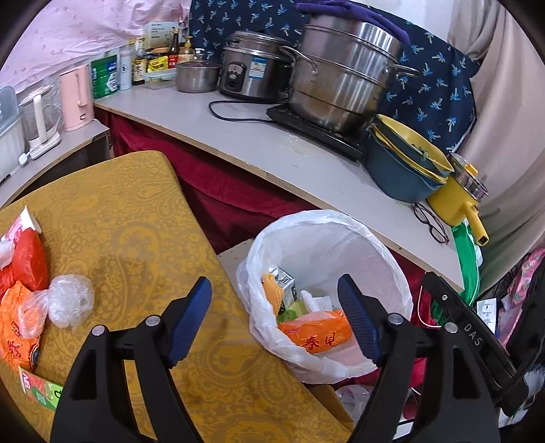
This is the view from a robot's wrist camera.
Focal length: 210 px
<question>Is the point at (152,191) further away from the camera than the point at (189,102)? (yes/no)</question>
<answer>no</answer>
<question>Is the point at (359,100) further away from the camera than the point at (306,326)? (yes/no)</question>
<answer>yes</answer>
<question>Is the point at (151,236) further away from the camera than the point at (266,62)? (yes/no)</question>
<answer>no</answer>
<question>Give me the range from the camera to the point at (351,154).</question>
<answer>~479 mm</answer>
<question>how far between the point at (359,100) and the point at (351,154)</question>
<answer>~142 mm</answer>
